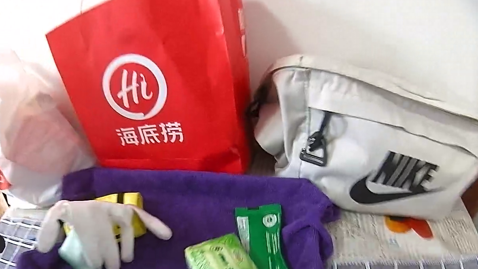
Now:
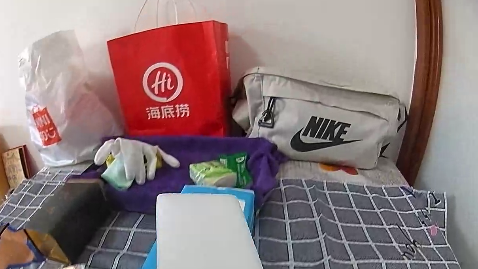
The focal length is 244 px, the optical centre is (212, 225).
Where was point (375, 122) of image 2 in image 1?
[466, 161]
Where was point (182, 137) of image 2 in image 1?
[177, 174]
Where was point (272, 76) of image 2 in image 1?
[325, 74]
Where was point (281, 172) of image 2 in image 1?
[334, 246]
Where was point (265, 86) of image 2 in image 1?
[313, 90]
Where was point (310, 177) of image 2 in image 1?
[376, 254]
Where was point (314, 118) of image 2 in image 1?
[391, 155]
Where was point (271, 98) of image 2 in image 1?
[323, 113]
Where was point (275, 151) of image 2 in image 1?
[328, 209]
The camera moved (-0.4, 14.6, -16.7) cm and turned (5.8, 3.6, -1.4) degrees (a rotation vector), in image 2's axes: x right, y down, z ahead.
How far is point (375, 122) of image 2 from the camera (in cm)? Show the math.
In image 1: (466, 161)
Lens distortion: too large to triangulate
Depth by eye ≈ 36.6 cm
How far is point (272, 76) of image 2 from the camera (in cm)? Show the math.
In image 1: (325, 74)
Lens distortion: too large to triangulate
Depth by eye ≈ 38.6 cm
